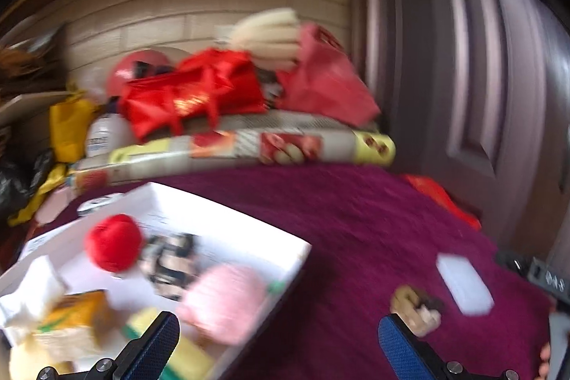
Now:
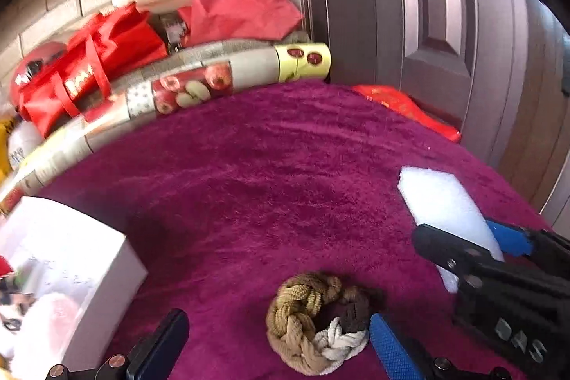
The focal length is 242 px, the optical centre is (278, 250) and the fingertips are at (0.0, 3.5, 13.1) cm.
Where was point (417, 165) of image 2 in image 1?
[453, 245]
